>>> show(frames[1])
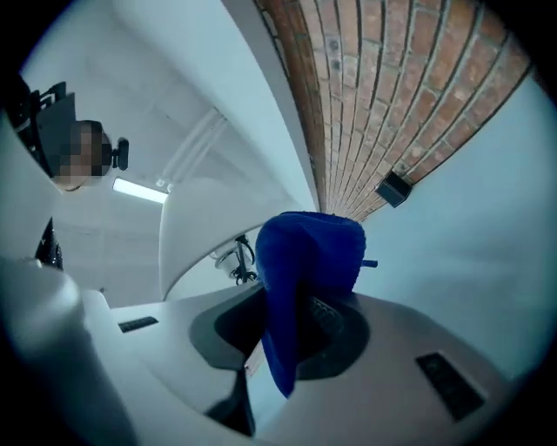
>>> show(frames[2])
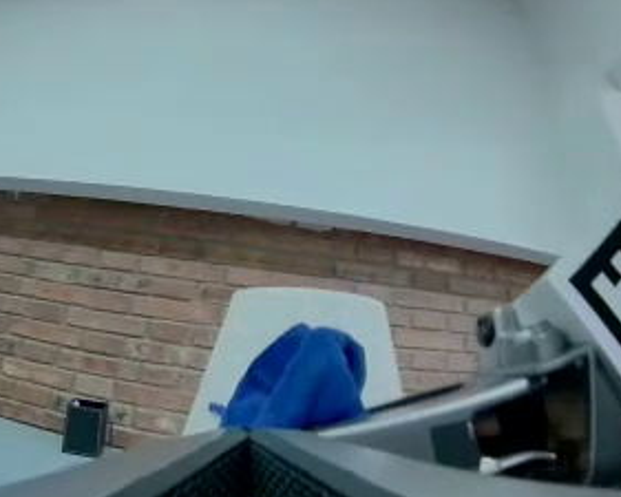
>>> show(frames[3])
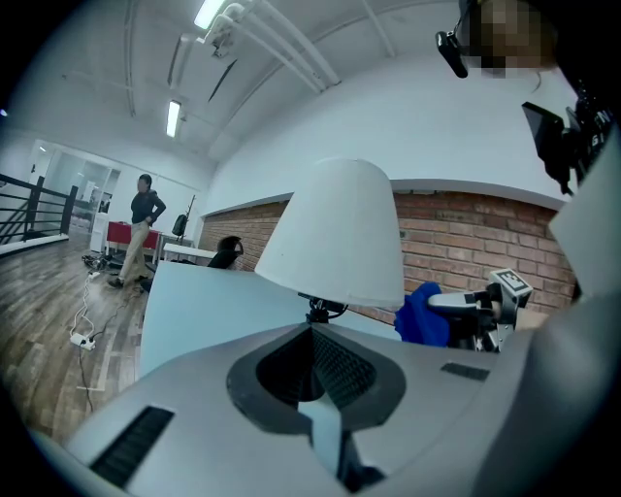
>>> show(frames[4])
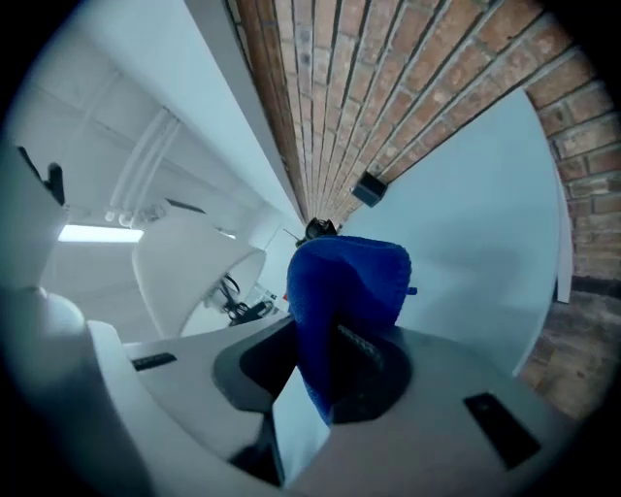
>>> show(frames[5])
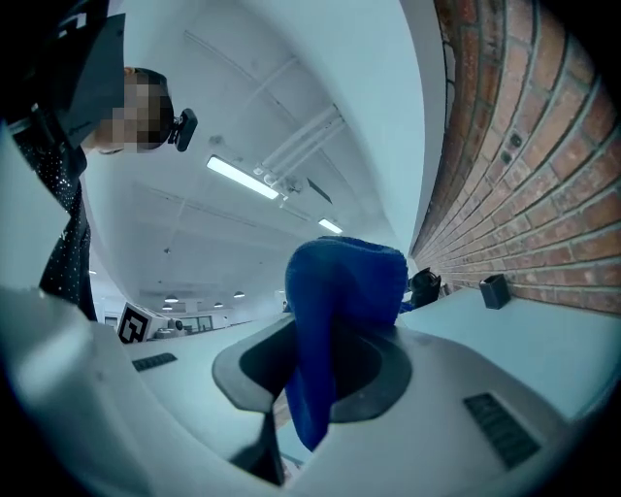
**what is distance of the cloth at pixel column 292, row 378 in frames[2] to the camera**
About 15.1 cm

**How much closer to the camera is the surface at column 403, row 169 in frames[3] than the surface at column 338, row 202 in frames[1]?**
96.3 cm

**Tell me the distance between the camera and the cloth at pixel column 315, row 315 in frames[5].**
About 9.0 cm

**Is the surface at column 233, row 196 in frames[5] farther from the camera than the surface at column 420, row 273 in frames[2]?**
Yes

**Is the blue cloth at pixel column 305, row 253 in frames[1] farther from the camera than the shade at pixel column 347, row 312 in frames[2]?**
No

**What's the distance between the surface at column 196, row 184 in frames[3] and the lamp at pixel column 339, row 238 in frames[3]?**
About 492.2 cm

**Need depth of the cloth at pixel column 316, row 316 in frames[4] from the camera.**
About 8.7 cm

